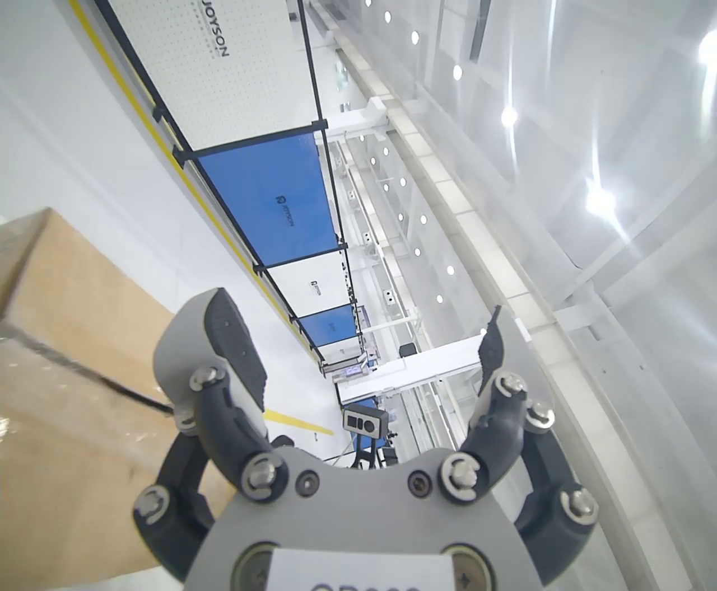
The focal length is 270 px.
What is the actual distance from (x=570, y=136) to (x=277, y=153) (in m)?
4.164

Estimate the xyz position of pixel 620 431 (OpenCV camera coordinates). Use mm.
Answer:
(4101, 2177, 3936)

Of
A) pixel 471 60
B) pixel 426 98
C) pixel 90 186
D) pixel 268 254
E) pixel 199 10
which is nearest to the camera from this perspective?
pixel 90 186

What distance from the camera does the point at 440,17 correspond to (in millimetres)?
4843

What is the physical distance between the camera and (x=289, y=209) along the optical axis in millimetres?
2608

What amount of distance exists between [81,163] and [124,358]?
1461 millimetres

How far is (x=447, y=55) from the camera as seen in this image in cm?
512.3

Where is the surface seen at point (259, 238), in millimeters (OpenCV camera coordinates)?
(-1106, -612, 2816)

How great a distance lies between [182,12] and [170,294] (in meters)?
1.581

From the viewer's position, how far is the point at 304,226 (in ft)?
9.255

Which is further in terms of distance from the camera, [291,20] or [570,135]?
[570,135]

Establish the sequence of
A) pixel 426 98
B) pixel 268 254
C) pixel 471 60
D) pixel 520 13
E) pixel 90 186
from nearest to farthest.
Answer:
pixel 90 186
pixel 268 254
pixel 520 13
pixel 471 60
pixel 426 98

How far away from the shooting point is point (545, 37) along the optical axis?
11.127 feet

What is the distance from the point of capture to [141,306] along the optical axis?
0.845ft

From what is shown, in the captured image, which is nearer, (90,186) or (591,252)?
(90,186)

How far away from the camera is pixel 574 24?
9.727 feet

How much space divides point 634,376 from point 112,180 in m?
6.137

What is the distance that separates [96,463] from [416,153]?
7.465m

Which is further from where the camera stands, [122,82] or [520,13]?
[520,13]

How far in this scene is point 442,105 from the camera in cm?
585.1

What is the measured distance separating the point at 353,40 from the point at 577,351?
9738mm

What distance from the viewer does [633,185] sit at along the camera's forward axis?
3.139m

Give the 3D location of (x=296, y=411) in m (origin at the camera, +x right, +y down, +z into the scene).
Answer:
(-0.850, 1.474, 3.350)
